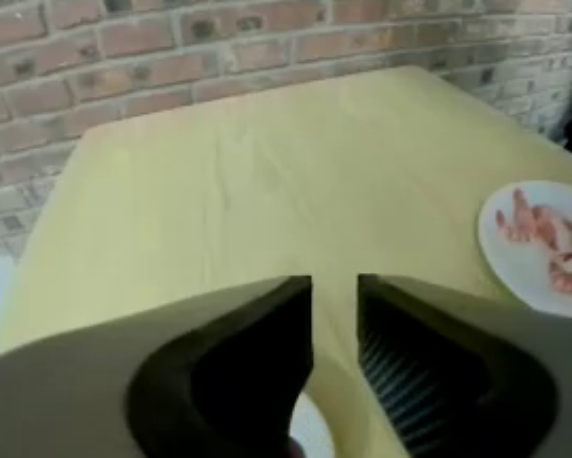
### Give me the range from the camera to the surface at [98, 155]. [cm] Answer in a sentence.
From where the picture was taken, the surface at [98, 155] is about 41.7cm away.

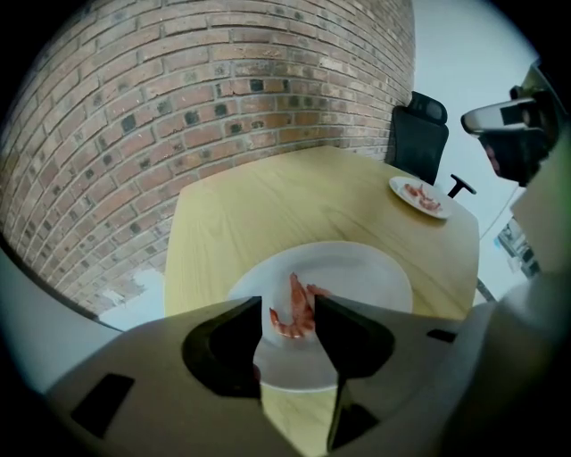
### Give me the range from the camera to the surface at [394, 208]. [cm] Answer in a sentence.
From where the picture was taken, the surface at [394, 208] is about 20.2cm away.

